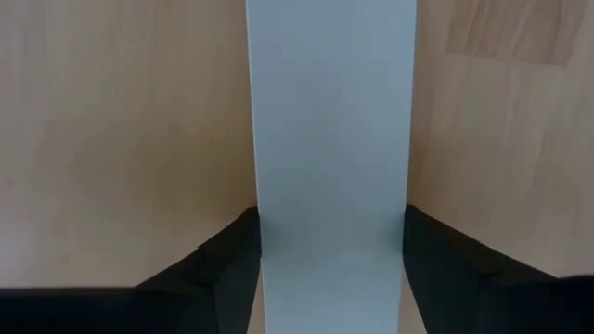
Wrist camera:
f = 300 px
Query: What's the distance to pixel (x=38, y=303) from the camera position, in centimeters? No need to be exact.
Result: 3
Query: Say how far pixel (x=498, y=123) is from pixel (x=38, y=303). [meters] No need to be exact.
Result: 0.13
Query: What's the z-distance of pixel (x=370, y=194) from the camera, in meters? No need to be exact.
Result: 0.10
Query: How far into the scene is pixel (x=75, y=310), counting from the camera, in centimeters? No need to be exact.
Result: 3
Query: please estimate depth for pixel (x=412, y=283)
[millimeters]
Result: 91
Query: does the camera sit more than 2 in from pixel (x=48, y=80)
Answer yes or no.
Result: yes
